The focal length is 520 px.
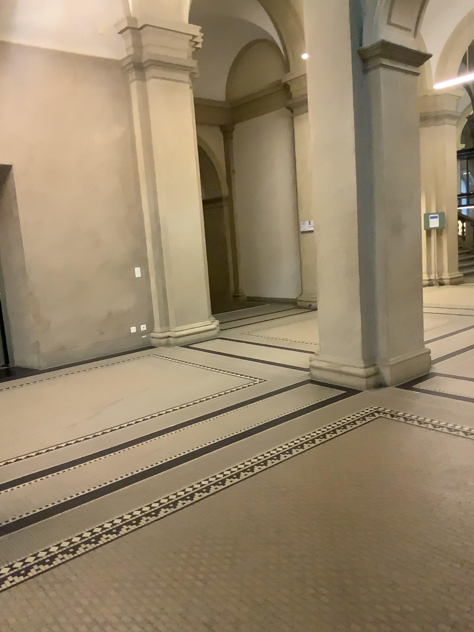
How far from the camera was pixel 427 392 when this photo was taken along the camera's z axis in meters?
4.73

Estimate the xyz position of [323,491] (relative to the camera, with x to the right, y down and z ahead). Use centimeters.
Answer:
(53, 110, 316)

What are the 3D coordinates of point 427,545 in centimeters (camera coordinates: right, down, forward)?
(93, 115, 255)

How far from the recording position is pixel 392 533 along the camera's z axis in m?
2.67

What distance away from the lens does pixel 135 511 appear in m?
3.10

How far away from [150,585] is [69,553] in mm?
567

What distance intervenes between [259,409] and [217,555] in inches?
87.2

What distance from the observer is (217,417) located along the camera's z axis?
466 centimetres

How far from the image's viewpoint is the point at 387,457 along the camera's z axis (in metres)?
3.56

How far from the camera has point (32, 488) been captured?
3463mm

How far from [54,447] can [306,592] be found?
2597 mm

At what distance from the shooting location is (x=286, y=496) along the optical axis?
3.14m

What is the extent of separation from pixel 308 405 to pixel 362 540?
2149 mm

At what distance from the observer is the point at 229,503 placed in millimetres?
3100

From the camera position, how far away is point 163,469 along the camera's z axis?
3656 mm

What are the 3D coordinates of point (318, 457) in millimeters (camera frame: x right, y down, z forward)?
(576, 1030, 3656)
